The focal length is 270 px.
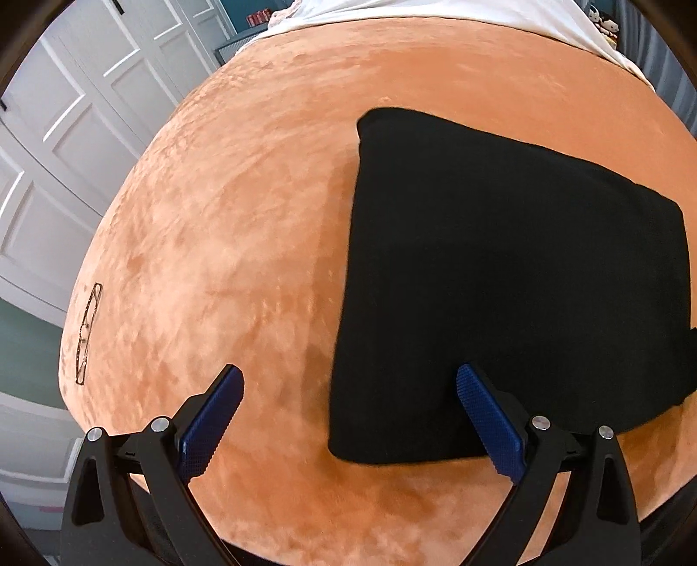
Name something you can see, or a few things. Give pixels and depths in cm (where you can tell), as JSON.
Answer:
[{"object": "white cupboard doors", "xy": [79, 131]}, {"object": "black pants", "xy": [514, 283], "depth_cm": 11.9}, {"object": "orange blanket", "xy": [244, 244], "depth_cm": 22.4}]

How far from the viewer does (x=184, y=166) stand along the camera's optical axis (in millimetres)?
313

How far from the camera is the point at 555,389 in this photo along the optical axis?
0.329 feet

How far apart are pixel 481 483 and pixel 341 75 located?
0.517 metres

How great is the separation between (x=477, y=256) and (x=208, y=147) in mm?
389

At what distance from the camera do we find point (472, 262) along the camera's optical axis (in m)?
0.125

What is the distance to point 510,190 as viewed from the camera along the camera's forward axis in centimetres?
13.4

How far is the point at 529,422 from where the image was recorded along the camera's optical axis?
6.1 cm

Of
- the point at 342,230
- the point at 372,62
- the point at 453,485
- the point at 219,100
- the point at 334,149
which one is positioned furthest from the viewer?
the point at 219,100

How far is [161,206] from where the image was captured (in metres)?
0.287

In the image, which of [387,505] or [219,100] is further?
[219,100]

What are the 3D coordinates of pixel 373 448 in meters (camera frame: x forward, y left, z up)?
(0.112, -0.011, -0.073)

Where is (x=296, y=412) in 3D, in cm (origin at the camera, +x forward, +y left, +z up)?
(15.9, 3.4, -7.7)

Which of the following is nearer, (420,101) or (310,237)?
(310,237)

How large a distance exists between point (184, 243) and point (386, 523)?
0.997 feet

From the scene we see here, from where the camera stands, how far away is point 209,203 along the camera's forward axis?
0.261 m

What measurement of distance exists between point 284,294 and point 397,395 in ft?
0.375

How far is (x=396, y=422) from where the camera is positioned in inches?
4.41
